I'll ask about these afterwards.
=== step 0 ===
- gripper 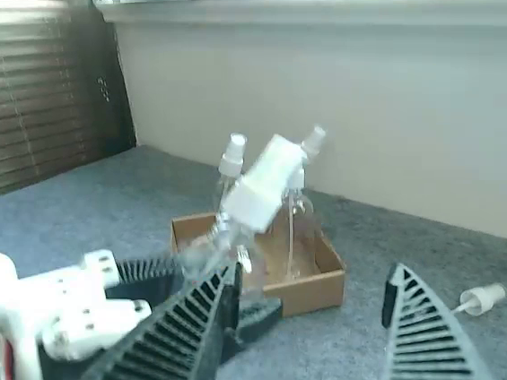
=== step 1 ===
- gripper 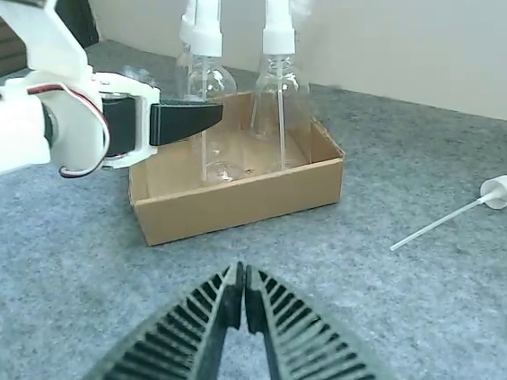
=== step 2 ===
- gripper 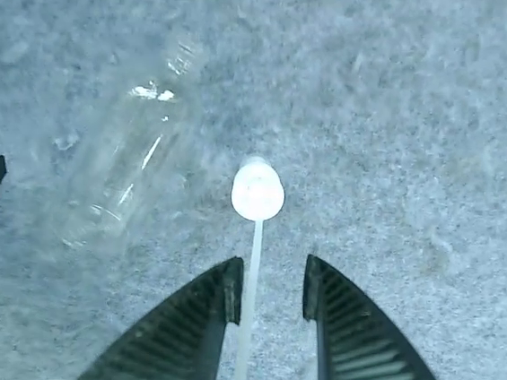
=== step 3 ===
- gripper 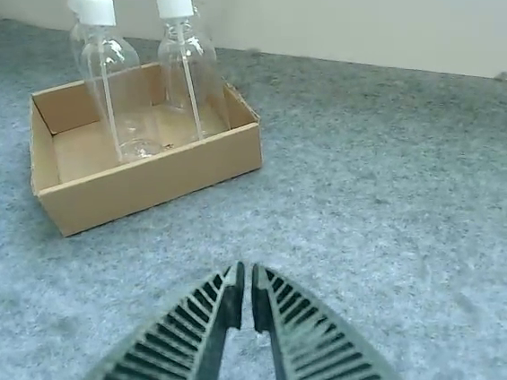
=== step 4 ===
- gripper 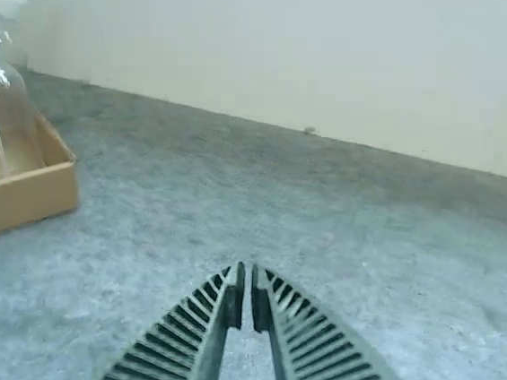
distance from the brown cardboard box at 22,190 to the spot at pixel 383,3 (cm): 34.0
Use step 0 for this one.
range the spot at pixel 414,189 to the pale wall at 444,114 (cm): 10.3
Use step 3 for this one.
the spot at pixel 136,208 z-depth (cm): 29.0
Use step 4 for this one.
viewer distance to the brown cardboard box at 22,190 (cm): 27.7
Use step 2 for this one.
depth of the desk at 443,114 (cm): 19.7
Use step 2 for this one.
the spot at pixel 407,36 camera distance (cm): 18.6
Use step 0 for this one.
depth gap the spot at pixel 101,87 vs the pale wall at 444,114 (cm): 31.5
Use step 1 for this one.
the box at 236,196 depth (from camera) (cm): 28.8
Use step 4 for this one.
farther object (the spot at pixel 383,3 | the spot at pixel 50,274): spot at pixel 383,3
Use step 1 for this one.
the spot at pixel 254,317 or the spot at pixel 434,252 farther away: spot at pixel 434,252
